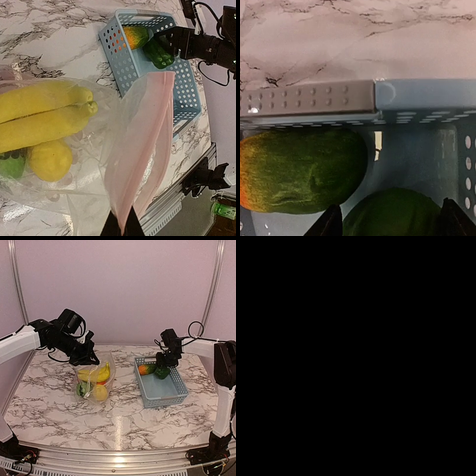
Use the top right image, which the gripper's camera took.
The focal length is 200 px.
Check the wrist cam and decide if the hand goes up or down to aim at the green-and-orange fruit at [293, 168].

Up, in the image.

What distance along the pointing axis separates the jaws from the green-and-orange fruit at [293, 168]? Answer in centimeters.

The green-and-orange fruit at [293, 168]: 1.6 centimetres.

The green-and-orange fruit at [293, 168] is on the left or the right of the end effector?

Pretty sure it's left.

